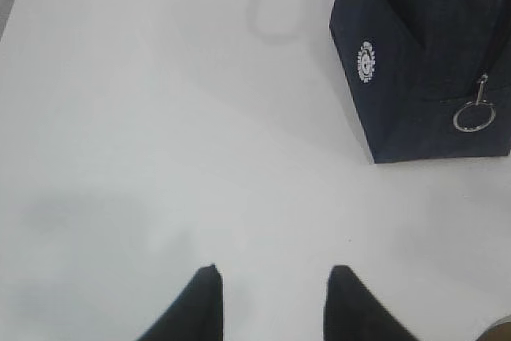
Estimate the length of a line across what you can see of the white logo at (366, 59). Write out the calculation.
Real size ≈ 3.6 cm
Edge pixels: (366, 41), (366, 82)
Size in pixels = 82 − 41 = 41 px
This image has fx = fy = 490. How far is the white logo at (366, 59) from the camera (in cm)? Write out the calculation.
Depth = focal length × real size / size in pixels = 490 × 3.6 / 41 = 43.0 cm
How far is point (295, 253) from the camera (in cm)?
40.2
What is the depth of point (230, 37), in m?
0.571
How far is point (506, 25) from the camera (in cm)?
33.4
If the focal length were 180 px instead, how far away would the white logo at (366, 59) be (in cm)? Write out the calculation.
Depth = focal length × real size / size in pixels = 180 × 3.6 / 41 = 15.8 cm
